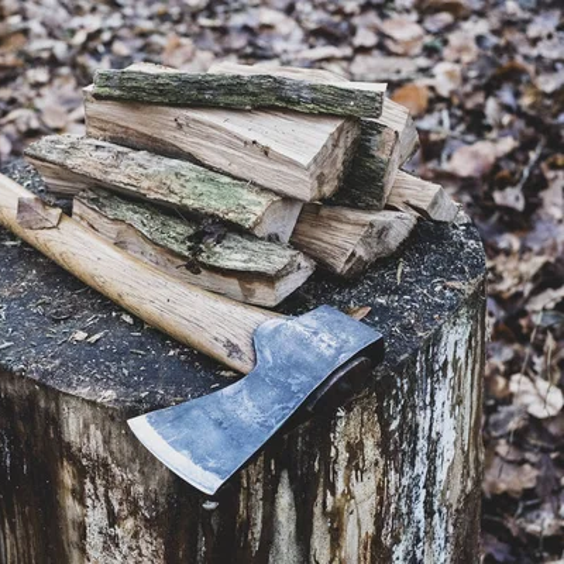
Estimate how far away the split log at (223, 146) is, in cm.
98.3
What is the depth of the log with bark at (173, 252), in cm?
98.8
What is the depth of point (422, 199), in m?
1.040
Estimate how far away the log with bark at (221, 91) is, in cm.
99.6
